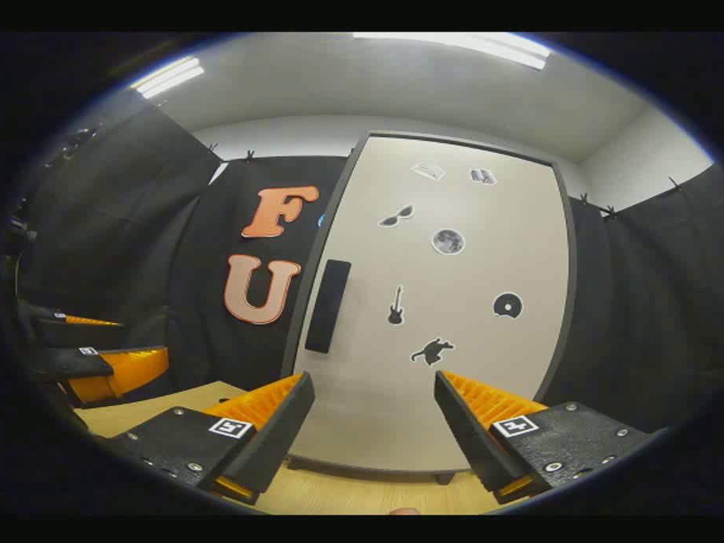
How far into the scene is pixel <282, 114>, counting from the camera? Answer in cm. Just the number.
165.5
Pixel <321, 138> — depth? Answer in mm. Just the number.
1507
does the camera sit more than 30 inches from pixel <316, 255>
No.
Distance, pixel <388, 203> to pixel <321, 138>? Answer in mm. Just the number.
1512
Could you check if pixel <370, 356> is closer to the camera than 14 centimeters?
No.
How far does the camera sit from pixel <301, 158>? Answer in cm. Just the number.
107.8
